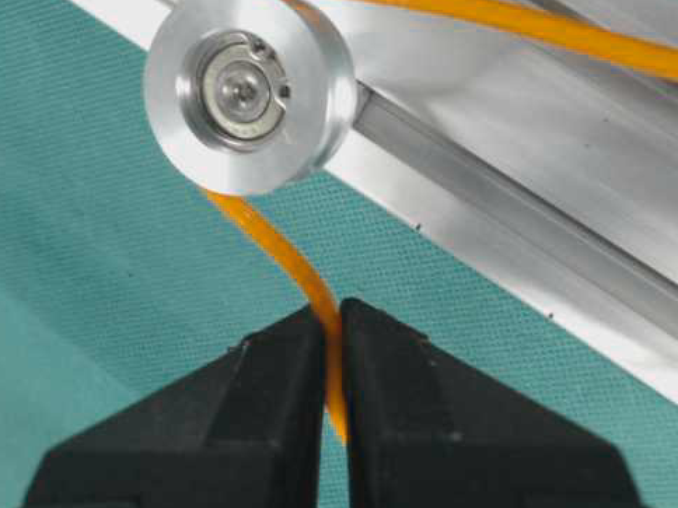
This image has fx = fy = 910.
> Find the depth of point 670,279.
6.8 inches
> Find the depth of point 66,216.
9.8 inches
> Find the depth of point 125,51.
9.0 inches
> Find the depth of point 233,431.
3.6 inches
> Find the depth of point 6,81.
9.7 inches
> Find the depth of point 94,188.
9.6 inches
